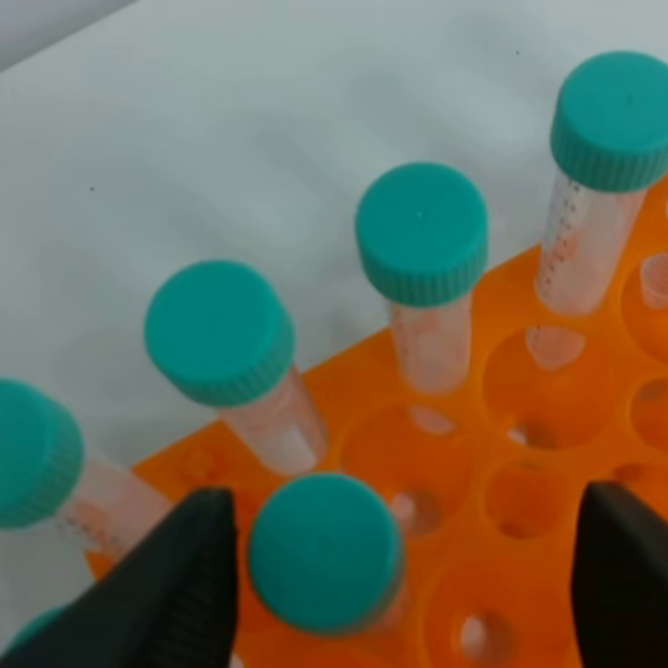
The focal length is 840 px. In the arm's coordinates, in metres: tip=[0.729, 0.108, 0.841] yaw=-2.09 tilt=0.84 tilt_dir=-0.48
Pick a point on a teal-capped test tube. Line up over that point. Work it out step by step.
Teal-capped test tube: pixel (322, 550)
Where the gripper would land: (408, 544)
Error right in the image ≈ -0.011 m
Error up in the image ≈ -0.005 m
Image right, in the arm's axes = (cos(yaw), sin(yaw)) = (cos(-2.09), sin(-2.09)) = (-0.496, -0.868)
Image up, in the arm's axes = (-sin(yaw), cos(yaw)) = (0.868, -0.496)
Move = error right * image right + error up * image up = -0.011 * (-0.496, -0.868) + (-0.005) * (0.868, -0.496) = (0.001, 0.012) m
New position = tip + move = (0.729, 0.108) + (0.001, 0.012) = (0.730, 0.120) m
Length of the move = sqrt(0.001^2 + 0.012^2) = 0.012 m
Lined up before the move (within 0.02 m)? 0.012 < 0.02, so yes
